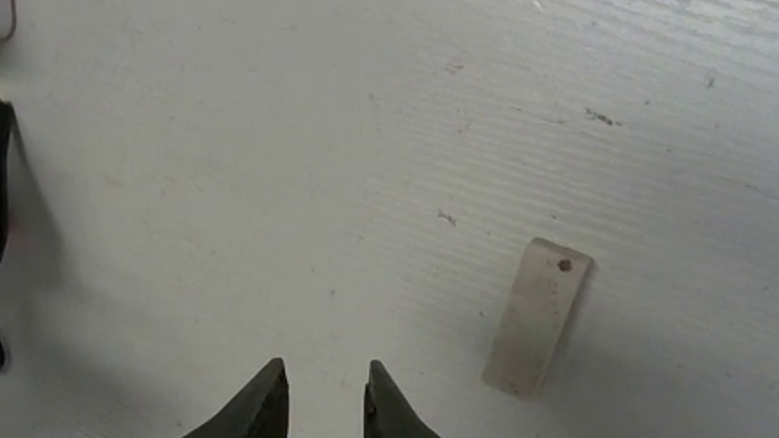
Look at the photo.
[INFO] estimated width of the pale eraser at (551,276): 1.9 centimeters
